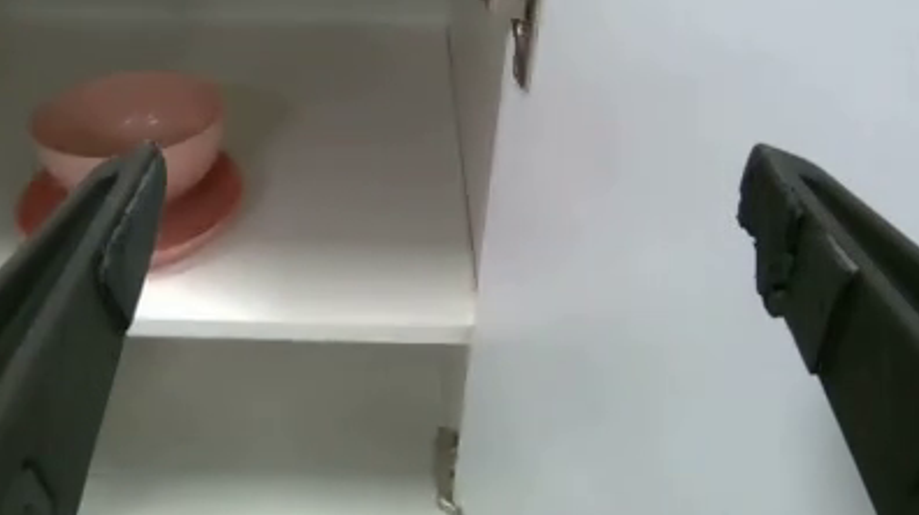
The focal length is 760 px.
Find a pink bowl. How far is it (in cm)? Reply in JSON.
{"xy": [133, 107], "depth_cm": 61.3}
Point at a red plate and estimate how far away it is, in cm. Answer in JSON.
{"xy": [200, 212], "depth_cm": 54.7}
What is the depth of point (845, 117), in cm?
14.7
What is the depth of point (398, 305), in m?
0.503
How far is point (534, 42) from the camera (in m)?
0.324
